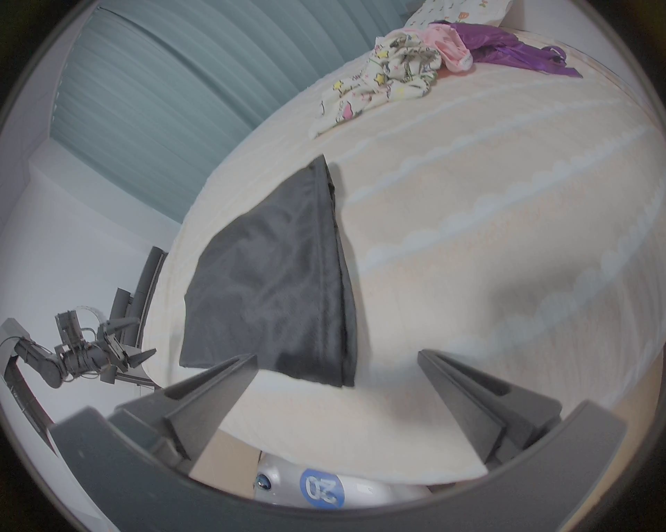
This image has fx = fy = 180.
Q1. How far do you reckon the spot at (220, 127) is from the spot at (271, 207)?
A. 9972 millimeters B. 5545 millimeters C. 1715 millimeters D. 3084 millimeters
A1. C. 1715 millimeters

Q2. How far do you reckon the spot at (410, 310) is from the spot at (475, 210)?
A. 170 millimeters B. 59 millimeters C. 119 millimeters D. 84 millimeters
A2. D. 84 millimeters

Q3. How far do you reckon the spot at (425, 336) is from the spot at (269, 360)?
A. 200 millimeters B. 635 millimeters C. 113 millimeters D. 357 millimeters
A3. C. 113 millimeters

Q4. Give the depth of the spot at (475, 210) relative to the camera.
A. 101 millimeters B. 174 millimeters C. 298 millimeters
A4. A. 101 millimeters

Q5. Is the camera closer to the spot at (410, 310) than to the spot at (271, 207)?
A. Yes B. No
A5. A. Yes

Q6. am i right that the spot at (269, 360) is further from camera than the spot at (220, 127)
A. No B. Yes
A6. A. No

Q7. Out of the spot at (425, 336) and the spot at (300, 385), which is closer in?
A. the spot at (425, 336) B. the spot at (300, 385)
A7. A. the spot at (425, 336)

